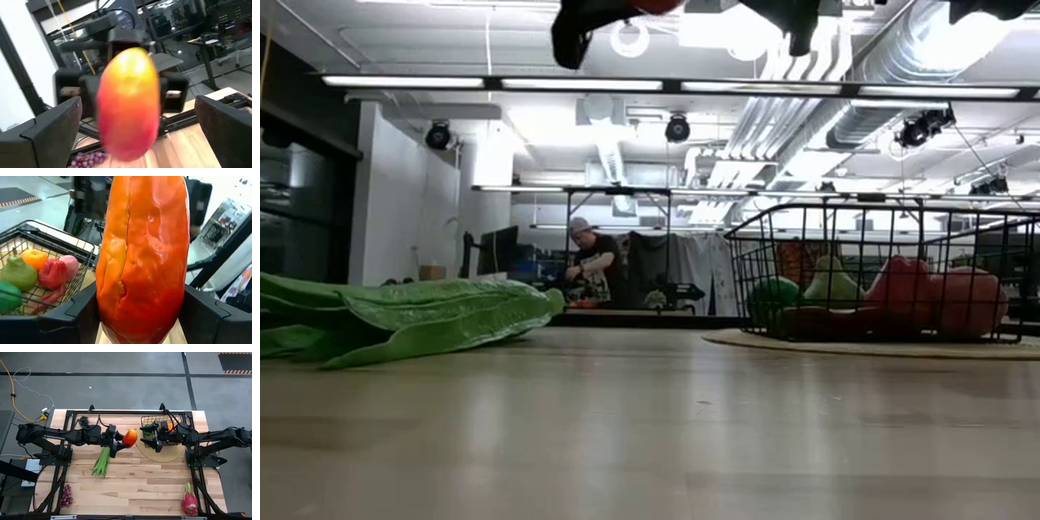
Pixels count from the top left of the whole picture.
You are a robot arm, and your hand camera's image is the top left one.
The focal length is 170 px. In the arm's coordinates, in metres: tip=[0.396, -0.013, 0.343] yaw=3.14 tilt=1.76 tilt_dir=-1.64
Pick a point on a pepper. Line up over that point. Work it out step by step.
Pepper: pixel (129, 102)
Where the gripper would land: (141, 102)
Gap right in the image ≈ -0.007 m
Gap up in the image ≈ -0.001 m
Image right, in the arm's axes = (cos(yaw), sin(yaw)) = (cos(3.14), sin(3.14)) = (-1.000, 0.002)
Image up, in the arm's axes = (-sin(yaw), cos(yaw)) = (-0.002, -1.000)
Move = gap right · image right + gap up · image up = -0.007 · (-1.000, 0.002) + (-0.001) · (-0.002, -1.000) = (0.007, 0.001) m
Target = tip + move = (0.396, -0.013) + (0.007, 0.001) = (0.403, -0.012) m
Distance to move = √(0.007² + 0.001²) = 0.007 m
Lined up before the move (within 0.02 m)? 0.007 < 0.02, so yes
